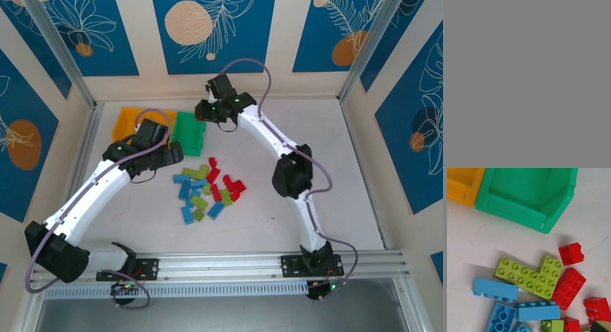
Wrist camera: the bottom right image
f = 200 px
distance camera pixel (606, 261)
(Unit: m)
0.378 m.

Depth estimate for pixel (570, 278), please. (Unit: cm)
32.6 cm.

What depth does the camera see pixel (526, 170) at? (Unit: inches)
13.8 in.

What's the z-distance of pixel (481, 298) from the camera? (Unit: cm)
28.9 cm.

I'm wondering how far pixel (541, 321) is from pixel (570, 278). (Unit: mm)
84 mm.

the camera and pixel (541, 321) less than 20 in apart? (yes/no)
Yes.

